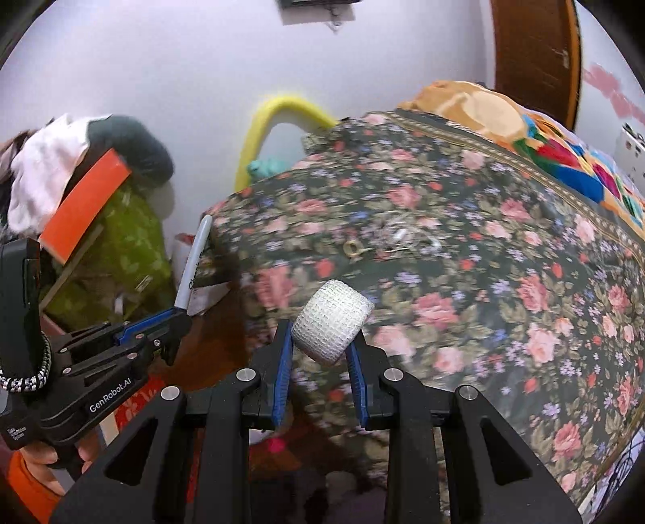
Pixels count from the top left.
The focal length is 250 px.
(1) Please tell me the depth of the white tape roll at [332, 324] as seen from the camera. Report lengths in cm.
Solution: 10.1 cm
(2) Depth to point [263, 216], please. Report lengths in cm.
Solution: 43.6 cm
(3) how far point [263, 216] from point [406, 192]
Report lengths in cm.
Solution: 25.6 cm
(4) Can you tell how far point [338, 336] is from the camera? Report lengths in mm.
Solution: 100 mm
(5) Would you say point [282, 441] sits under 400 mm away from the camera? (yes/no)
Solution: No
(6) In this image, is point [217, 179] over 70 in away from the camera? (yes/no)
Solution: No
